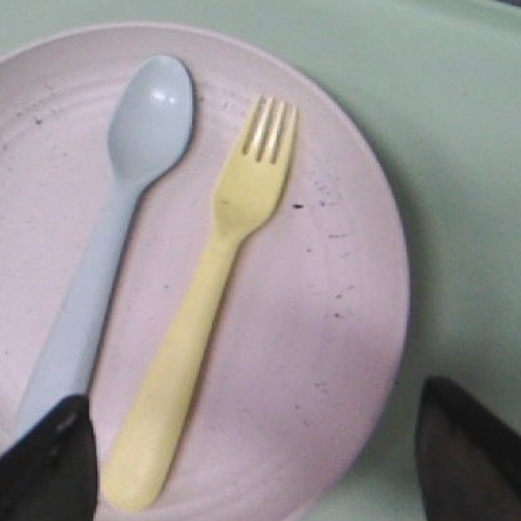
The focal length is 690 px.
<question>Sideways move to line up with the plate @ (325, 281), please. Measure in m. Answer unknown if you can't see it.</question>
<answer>Approximately 0.024 metres to the right.</answer>
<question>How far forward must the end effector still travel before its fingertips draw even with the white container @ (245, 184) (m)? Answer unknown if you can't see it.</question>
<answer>unknown</answer>
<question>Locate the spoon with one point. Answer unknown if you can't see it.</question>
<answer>(106, 239)</answer>
